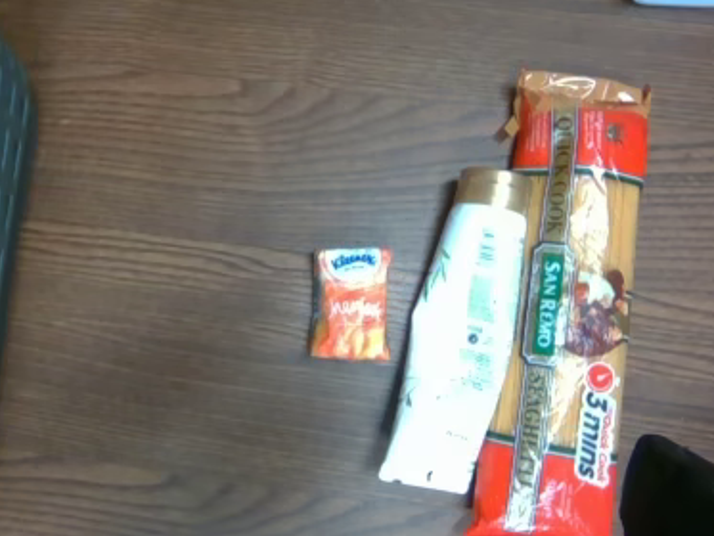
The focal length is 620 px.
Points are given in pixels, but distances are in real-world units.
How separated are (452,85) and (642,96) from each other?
12.6 centimetres

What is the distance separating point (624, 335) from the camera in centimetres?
42.0

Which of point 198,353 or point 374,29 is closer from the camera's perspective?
point 198,353

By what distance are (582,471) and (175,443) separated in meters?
0.264

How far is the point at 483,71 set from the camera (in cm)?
46.5

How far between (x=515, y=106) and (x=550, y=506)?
0.872ft

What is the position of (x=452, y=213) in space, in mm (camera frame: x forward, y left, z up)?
(423, -62, 37)

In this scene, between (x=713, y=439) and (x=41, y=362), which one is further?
(x=713, y=439)

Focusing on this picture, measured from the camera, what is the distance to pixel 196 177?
0.442 meters

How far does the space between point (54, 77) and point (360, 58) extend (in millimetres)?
231

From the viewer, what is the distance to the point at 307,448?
0.428 metres

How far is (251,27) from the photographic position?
0.457m

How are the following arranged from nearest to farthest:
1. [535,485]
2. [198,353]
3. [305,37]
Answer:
[535,485], [198,353], [305,37]

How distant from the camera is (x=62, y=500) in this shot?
0.413 metres

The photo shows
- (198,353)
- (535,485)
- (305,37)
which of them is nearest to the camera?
(535,485)

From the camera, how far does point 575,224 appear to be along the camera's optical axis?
42.1 centimetres

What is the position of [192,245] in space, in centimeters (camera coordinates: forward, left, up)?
(43.7, 11.9, 1.6)

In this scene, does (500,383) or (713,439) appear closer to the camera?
(500,383)

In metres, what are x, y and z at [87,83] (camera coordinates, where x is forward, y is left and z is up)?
(0.444, 0.203, 0.139)

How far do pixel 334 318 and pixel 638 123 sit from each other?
9.54 inches

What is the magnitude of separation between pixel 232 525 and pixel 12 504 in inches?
6.10

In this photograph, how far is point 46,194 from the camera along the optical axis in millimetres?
433

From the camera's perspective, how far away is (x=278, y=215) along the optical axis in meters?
0.443
